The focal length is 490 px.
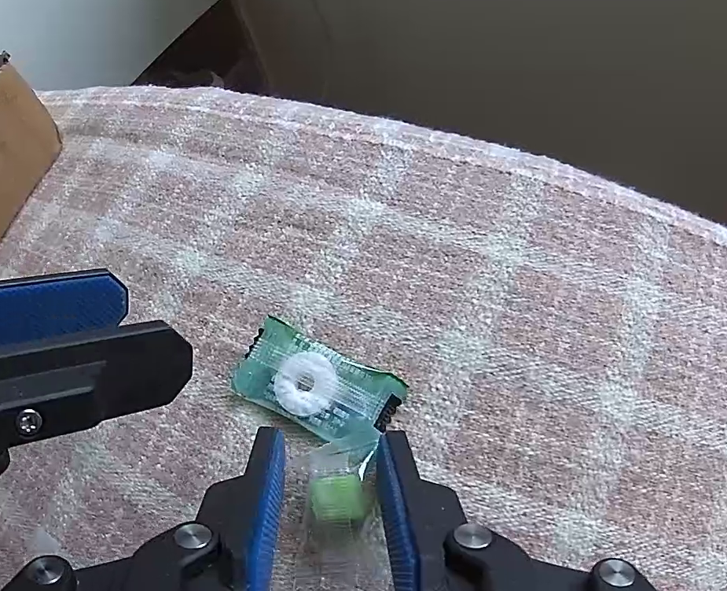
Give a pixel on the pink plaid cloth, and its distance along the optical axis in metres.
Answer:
(597,329), 0.134 metres

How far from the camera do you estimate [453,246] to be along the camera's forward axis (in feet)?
0.505

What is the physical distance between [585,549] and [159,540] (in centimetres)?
10.4

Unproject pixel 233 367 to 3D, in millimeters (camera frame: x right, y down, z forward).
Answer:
(-40, 22, 143)

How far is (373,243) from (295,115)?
0.257 feet

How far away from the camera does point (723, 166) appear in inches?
18.26

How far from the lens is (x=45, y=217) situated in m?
0.193

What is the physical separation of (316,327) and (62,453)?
0.322 feet

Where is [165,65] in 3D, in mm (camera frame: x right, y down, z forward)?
(-284, -344, 616)

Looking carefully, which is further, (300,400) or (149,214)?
(149,214)

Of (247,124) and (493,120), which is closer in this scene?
(247,124)

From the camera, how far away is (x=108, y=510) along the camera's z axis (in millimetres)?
125

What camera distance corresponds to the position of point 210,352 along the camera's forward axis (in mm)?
147

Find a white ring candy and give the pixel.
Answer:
(314, 385)

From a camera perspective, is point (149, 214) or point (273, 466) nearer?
point (273, 466)

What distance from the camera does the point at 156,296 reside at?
0.524ft

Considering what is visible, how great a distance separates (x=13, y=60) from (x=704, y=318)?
1.689 feet

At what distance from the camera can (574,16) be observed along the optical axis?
41.6cm

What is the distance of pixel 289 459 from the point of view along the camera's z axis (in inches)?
5.03
